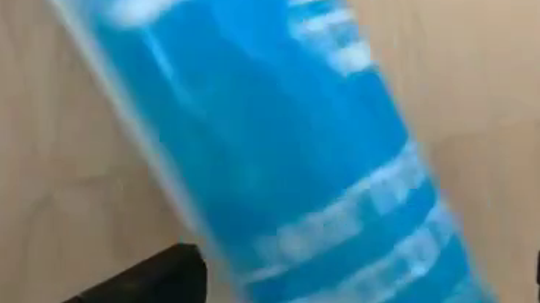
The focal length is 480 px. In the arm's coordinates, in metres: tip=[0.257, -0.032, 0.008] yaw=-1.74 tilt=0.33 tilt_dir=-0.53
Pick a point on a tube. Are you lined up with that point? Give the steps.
Tube: pixel (324, 202)
Where the gripper would land: (372, 255)
Error right in the image ~ -0.015 m
Error up in the image ~ 0.016 m
Image right, in the arm's axes = (cos(yaw), sin(yaw)) = (cos(-1.74), sin(-1.74)) = (-0.168, -0.986)
Image up, in the arm's axes = (-sin(yaw), cos(yaw)) = (0.986, -0.168)
Move = error right * image right + error up * image up = -0.015 * (-0.168, -0.986) + 0.016 * (0.986, -0.168) = (0.018, 0.012) m
Target = tip + move = (0.257, -0.032) + (0.018, 0.012) = (0.275, -0.020) m
Distance to move = sqrt(0.018**2 + 0.012**2) = 0.022 m
Lined up (within 0.02 m)? 0.022 >= 0.02, so no
